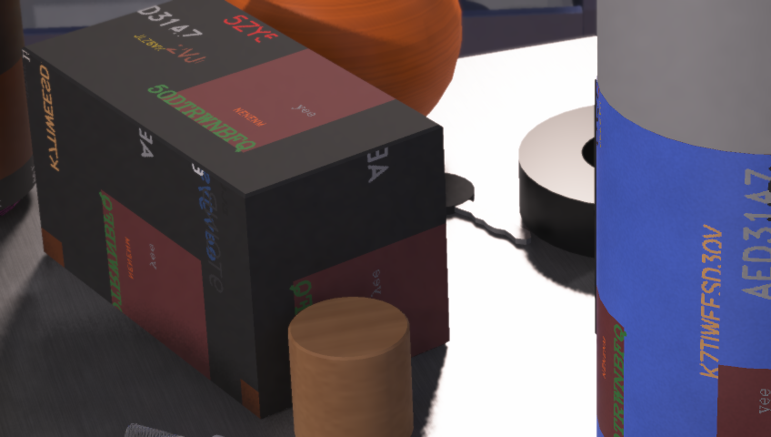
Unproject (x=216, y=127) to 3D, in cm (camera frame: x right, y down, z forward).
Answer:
(-4.7, -2.5, 75.7)

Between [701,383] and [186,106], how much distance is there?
0.229m

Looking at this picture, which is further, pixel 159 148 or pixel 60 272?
pixel 60 272

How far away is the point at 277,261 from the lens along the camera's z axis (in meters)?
0.736

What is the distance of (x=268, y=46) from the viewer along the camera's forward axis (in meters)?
0.803

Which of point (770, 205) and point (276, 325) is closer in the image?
point (770, 205)

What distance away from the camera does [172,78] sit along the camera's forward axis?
2.579ft

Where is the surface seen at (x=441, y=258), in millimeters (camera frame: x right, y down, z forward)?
(16, 11, 772)

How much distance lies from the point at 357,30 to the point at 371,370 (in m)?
0.163

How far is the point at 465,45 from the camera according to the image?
2.073m

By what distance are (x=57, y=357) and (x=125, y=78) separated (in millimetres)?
84

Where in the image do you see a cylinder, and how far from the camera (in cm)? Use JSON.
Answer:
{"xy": [351, 370], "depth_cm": 72.1}

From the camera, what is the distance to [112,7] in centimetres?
234.8

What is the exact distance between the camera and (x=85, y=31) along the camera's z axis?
818mm

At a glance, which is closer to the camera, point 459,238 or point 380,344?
point 380,344

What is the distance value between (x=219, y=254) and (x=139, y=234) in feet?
0.152

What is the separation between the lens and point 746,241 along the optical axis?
57.0cm

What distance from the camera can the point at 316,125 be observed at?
2.480 ft
